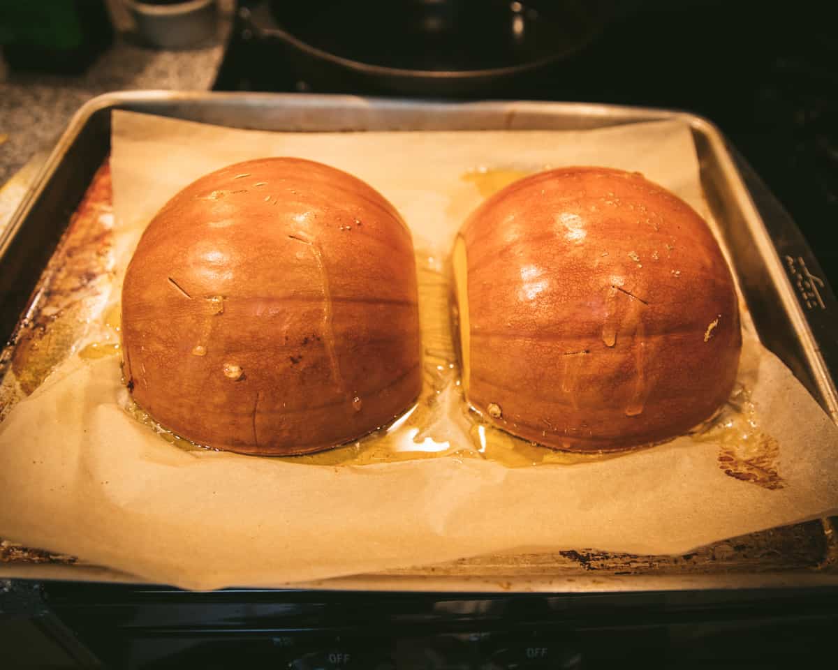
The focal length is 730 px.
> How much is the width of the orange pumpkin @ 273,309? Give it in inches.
6.3 in
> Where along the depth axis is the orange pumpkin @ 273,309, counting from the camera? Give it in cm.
38.0 cm
